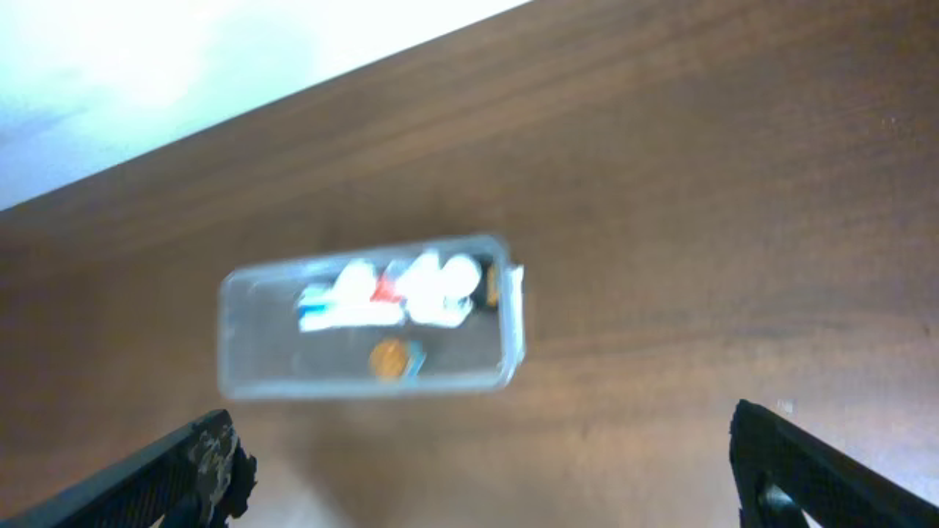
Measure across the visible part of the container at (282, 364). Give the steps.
Real span ≈ 14.8 cm
Opposite edges: (365, 249), (374, 396)
Span in pixels = √((374 - 365)² + (396 - 249)²) = 147 px
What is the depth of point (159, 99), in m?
0.629
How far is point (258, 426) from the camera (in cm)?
59.4
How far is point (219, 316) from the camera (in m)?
0.643
